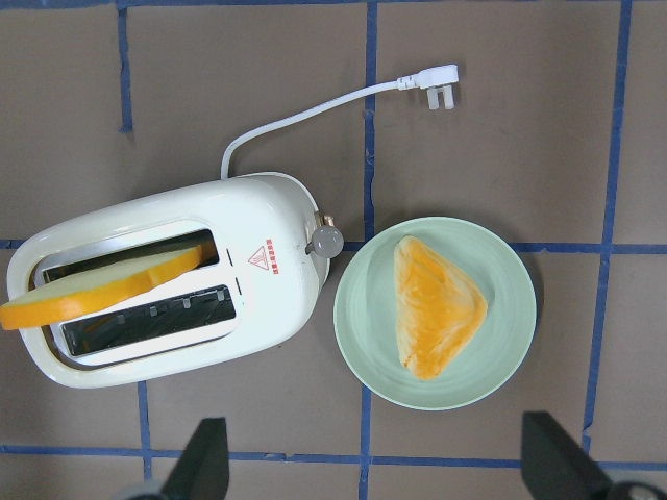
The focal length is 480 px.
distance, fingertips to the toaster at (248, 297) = 20.1 cm
